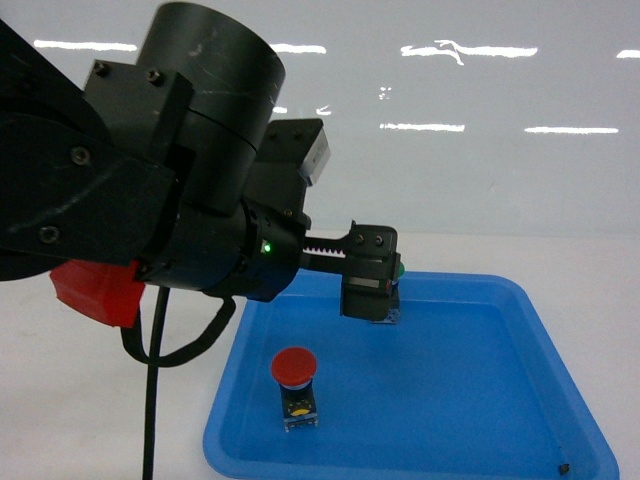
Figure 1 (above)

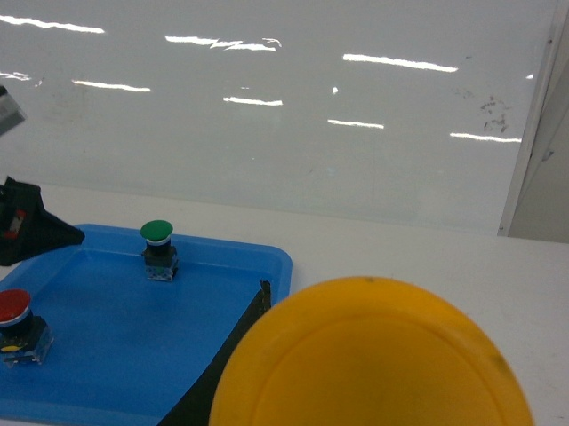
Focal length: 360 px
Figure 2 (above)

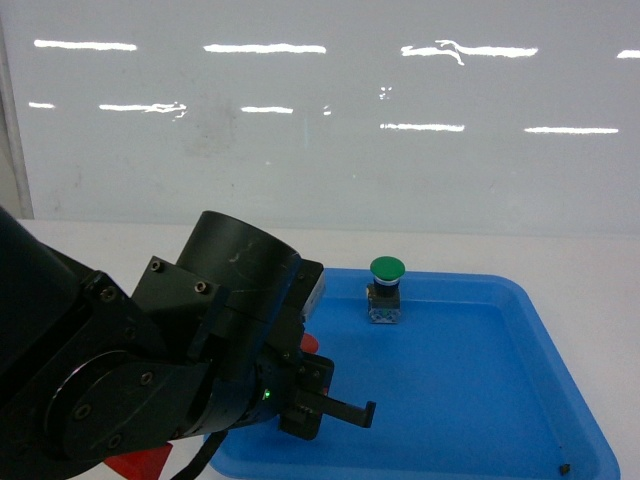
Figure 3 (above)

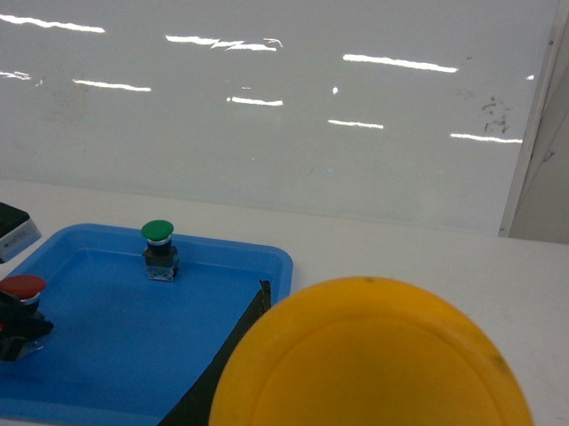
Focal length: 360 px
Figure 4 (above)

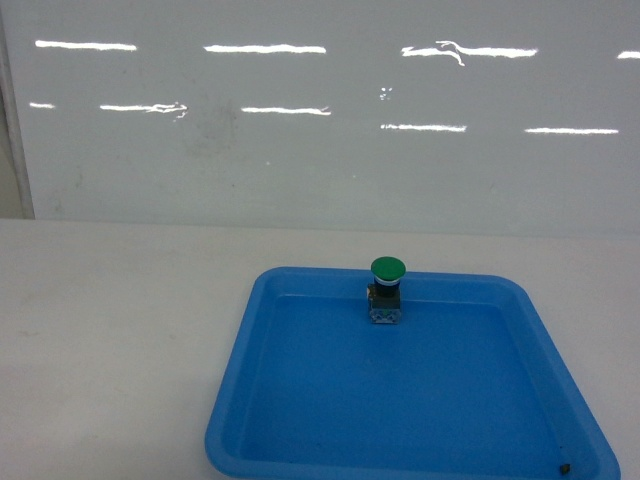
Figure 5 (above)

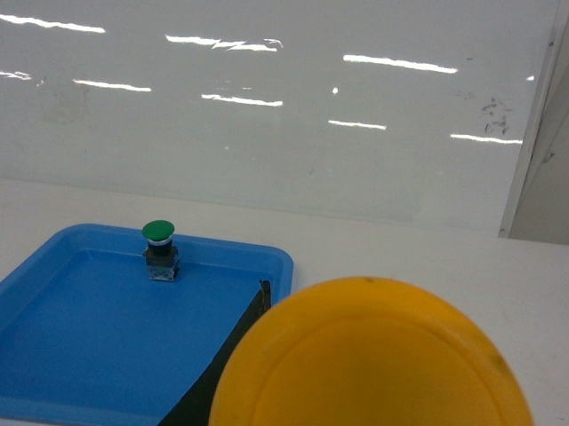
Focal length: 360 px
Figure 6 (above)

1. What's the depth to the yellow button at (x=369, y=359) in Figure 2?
approximately 2.6 inches
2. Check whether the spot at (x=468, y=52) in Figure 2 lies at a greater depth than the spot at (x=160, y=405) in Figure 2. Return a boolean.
true
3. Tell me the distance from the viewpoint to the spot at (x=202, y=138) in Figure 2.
approximately 25.0 inches
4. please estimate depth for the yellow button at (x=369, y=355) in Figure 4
approximately 2.7 inches
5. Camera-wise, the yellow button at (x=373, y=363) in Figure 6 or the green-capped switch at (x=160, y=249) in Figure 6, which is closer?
the yellow button
